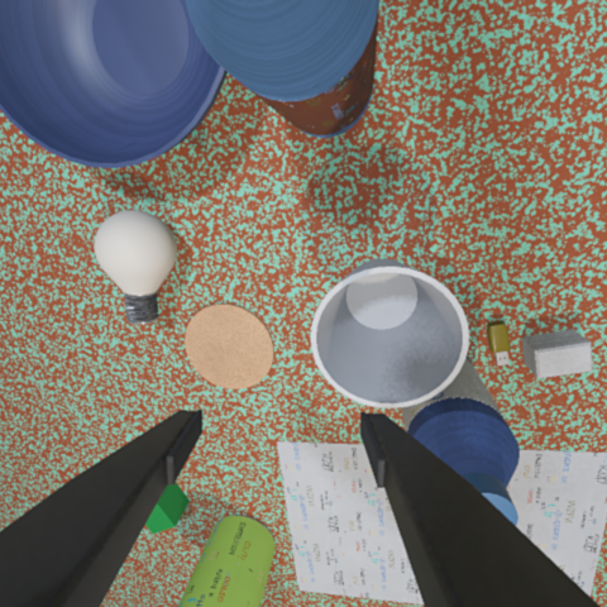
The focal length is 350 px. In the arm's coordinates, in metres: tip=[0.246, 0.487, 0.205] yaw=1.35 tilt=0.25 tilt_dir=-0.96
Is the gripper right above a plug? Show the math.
Plug: at (498, 340)
Spot straight below the gripper: (323, 304)
Error right in the picture ≈ 0.139 m
Error up in the picture ≈ -0.015 m
Picture right, in the arm's axes = (cos(yaw), sin(yaw)) = (cos(1.35), sin(1.35)) = (0.219, 0.976)
Picture up, in the arm's axes = (-sin(yaw), cos(yaw)) = (-0.976, 0.219)
Move = error right × picture right + error up × picture up = 0.139 × (0.219, 0.976) + (-0.015) × (-0.976, 0.219) = (0.045, 0.132) m
Target = tip + move = (0.246, 0.487) + (0.045, 0.132) = (0.291, 0.619) m
Length of the move = √(0.045² + 0.132²) = 0.139 m
Lined up (within 0.02 m)? 0.139 ≥ 0.02, so no
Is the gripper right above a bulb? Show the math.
Bulb: at (137, 259)
Spot straight below the gripper: (323, 304)
Error right in the picture ≈ -0.131 m
Error up in the picture ≈ 0.041 m
Picture right, in the arm's axes = (cos(yaw), sin(yaw)) = (cos(1.35), sin(1.35)) = (0.219, 0.976)
Picture up, in the arm's axes = (-sin(yaw), cos(yaw)) = (-0.976, 0.219)
Move = error right × picture right + error up × picture up = -0.131 × (0.219, 0.976) + 0.041 × (-0.976, 0.219) = (-0.069, -0.119) m
Target = tip + move = (0.246, 0.487) + (-0.069, -0.119) = (0.177, 0.368) m
Length of the move = √((-0.069)² + (-0.119)²) = 0.138 m
Lined up (within 0.02 m)? 0.138 ≥ 0.02, so no
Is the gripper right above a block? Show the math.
Block: at (557, 353)
Spot straight below the gripper: (323, 304)
Error right in the picture ≈ 0.171 m
Error up in the picture ≈ -0.014 m
Picture right, in the arm's axes = (cos(yaw), sin(yaw)) = (cos(1.35), sin(1.35)) = (0.219, 0.976)
Picture up, in the arm's axes = (-sin(yaw), cos(yaw)) = (-0.976, 0.219)
Move = error right × picture right + error up × picture up = 0.171 × (0.219, 0.976) + (-0.014) × (-0.976, 0.219) = (0.051, 0.164) m
Target = tip + move = (0.246, 0.487) + (0.051, 0.164) = (0.297, 0.651) m
Length of the move = √(0.051² + 0.164²) = 0.172 m
Lined up (within 0.02 m)? 0.172 ≥ 0.02, so no
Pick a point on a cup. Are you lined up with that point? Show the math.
Cup: at (390, 335)
Spot straight below the gripper: (323, 304)
Error right in the picture ≈ 0.056 m
Error up in the picture ≈ -0.017 m
Picture right, in the arm's axes = (cos(yaw), sin(yaw)) = (cos(1.35), sin(1.35)) = (0.219, 0.976)
Picture up, in the arm's axes = (-sin(yaw), cos(yaw)) = (-0.976, 0.219)
Move = error right × picture right + error up × picture up = 0.056 × (0.219, 0.976) + (-0.017) × (-0.976, 0.219) = (0.029, 0.051) m
Target = tip + move = (0.246, 0.487) + (0.029, 0.051) = (0.275, 0.538) m
Length of the move = √(0.029² + 0.051²) = 0.059 m
Lined up (within 0.02 m)? 0.059 ≥ 0.02, so no
